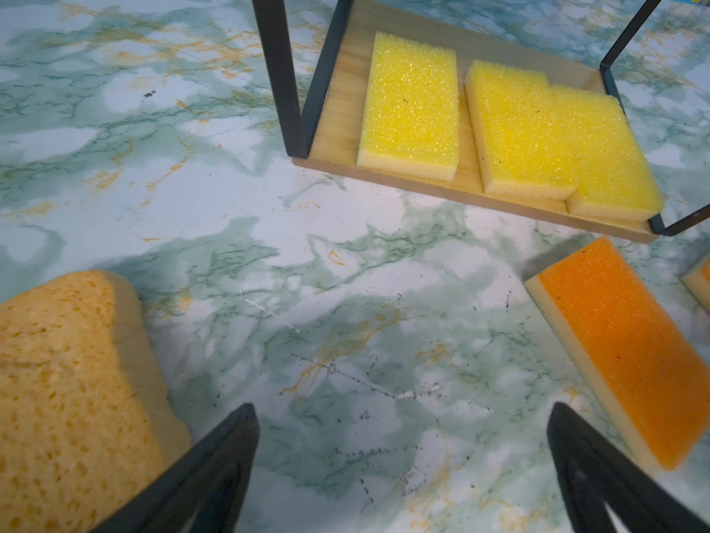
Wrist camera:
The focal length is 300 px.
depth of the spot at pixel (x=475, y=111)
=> 22.1 centimeters.
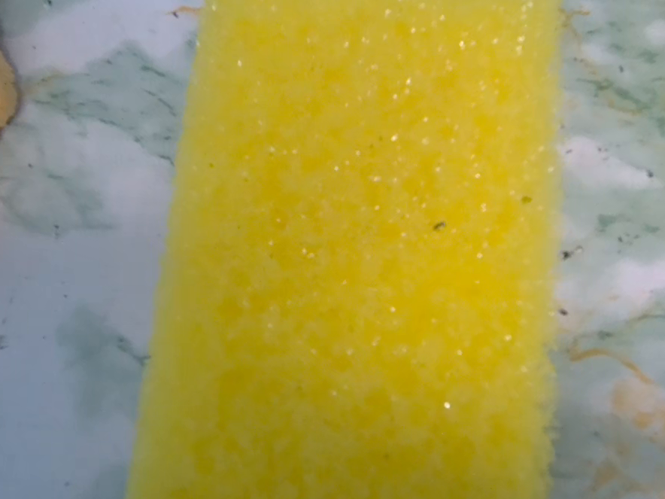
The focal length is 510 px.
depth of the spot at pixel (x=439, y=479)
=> 7.7 centimeters.
